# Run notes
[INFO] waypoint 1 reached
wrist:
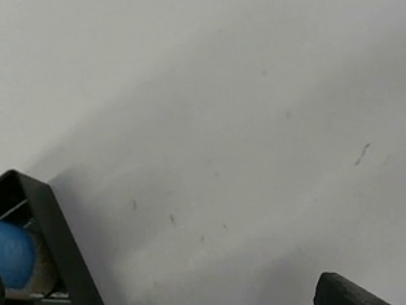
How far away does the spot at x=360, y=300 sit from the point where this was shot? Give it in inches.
4.6 inches
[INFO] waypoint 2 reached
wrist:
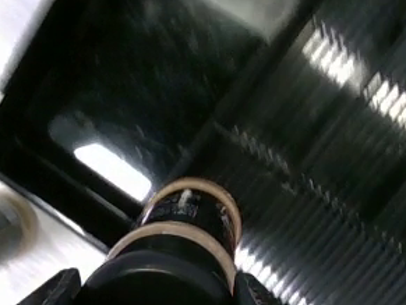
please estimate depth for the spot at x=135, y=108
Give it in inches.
11.2 inches
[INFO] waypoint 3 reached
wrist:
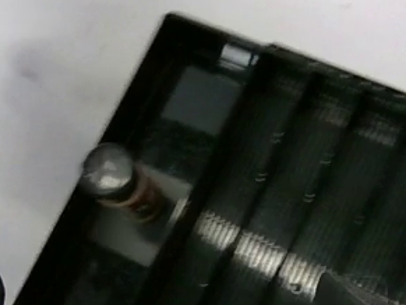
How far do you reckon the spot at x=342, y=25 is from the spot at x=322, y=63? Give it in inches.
3.1 inches
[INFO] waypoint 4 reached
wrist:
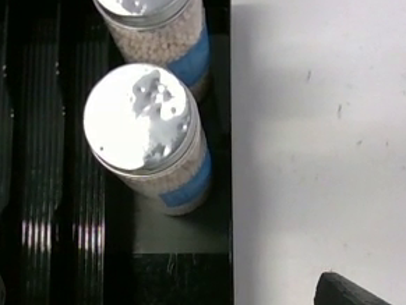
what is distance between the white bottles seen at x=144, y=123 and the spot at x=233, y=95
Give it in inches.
7.0 inches
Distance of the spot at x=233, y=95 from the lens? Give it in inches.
17.3 inches
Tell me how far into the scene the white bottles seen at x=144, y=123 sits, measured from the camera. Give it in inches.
10.8 inches
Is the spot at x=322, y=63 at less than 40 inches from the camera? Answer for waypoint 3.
yes
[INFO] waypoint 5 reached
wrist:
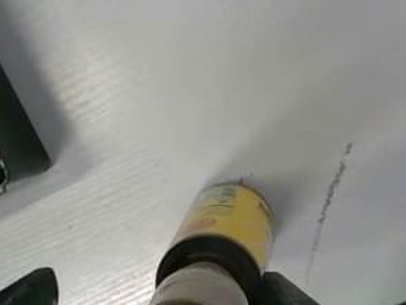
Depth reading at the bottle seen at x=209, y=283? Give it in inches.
5.9 inches
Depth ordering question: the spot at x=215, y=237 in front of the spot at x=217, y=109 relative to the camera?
yes
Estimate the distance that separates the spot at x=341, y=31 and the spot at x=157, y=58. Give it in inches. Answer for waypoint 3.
6.4 inches
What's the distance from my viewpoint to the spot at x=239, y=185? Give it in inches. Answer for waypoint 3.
18.2 inches
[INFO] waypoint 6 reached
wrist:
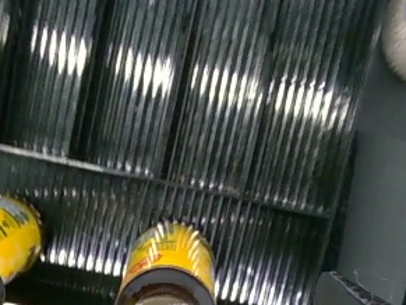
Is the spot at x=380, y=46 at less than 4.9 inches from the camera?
no
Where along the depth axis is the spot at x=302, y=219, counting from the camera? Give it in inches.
11.5 inches
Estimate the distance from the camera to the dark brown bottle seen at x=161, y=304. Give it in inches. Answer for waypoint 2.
4.8 inches
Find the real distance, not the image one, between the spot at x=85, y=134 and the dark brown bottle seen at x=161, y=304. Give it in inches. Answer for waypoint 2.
7.1 inches
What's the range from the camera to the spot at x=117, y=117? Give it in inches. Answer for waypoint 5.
11.3 inches
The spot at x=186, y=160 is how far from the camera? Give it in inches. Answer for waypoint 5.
11.2 inches
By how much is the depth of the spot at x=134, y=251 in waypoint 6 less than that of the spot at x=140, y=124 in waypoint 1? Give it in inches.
7.9 inches
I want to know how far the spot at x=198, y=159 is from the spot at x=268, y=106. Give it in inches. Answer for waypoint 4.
5.4 inches
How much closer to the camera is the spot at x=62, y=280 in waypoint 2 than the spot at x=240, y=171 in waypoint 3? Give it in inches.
13.2 inches
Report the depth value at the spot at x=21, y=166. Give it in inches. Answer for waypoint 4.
16.8 inches
